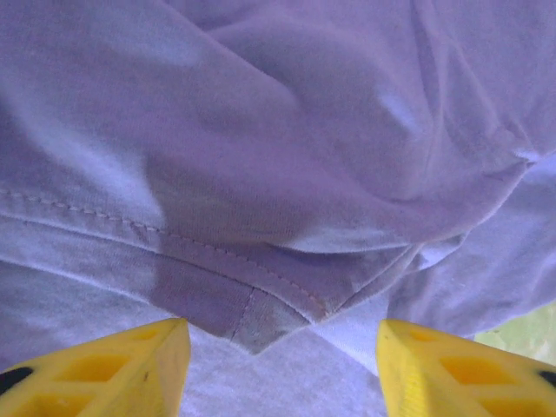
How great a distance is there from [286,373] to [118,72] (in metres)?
0.13

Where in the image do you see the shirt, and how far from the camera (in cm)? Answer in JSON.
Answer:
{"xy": [287, 156], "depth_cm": 9.8}

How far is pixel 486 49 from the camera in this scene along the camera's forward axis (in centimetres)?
13.2

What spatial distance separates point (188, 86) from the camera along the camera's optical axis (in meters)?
0.09

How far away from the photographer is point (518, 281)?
17.7 cm

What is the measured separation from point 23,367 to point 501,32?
0.18 meters

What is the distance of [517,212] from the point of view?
16.8 cm

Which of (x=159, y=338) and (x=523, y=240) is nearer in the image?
(x=159, y=338)

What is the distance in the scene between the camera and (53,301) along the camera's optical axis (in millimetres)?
118

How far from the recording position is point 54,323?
119 mm

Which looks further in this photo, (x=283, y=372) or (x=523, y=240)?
(x=523, y=240)

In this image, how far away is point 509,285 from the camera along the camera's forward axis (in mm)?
177

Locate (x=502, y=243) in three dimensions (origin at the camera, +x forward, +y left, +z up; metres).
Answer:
(0.175, -0.116, -0.018)

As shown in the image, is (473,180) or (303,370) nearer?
(473,180)

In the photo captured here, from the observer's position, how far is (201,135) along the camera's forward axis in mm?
92

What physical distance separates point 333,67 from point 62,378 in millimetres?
100

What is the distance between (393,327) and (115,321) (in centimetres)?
9.7

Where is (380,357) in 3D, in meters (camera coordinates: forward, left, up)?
(0.091, -0.028, -0.040)
